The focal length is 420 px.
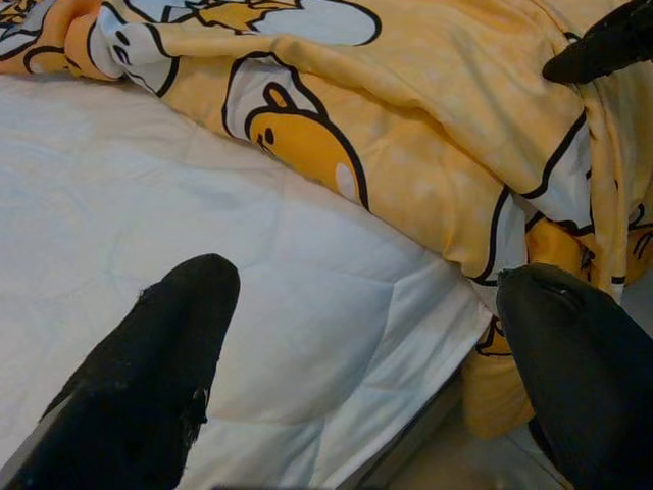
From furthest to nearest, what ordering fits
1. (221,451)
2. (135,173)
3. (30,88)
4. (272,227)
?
1. (30,88)
2. (135,173)
3. (272,227)
4. (221,451)

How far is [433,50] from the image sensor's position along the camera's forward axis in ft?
1.073

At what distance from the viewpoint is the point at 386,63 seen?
12.24 inches

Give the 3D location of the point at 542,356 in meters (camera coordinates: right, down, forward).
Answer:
(0.041, 0.021, 0.081)

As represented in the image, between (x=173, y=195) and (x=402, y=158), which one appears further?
(x=173, y=195)

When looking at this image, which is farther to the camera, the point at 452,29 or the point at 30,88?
the point at 30,88

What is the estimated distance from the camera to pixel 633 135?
35.0cm

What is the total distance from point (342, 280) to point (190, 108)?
20.7 cm

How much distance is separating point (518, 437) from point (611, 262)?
57.0 cm

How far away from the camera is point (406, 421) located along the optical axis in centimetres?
32.3

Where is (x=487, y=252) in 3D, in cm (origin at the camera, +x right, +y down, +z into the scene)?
(11.2, 0.4, 29.8)

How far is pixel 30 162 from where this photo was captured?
1.305ft

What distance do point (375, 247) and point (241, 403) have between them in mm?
140

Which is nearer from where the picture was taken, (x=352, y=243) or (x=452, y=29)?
(x=352, y=243)

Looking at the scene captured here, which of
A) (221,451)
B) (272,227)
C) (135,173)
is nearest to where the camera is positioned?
(221,451)

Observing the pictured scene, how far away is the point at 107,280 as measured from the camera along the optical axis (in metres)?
0.308

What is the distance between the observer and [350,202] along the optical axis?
12.16 inches

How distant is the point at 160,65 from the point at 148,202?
0.379 feet

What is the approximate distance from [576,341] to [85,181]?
402 mm

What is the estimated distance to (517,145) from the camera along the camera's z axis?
29.0cm

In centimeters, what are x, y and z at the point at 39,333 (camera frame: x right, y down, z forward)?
(-20.5, 6.1, 29.4)

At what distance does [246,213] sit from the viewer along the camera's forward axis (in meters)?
0.320

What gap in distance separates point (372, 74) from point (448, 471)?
75.4 cm
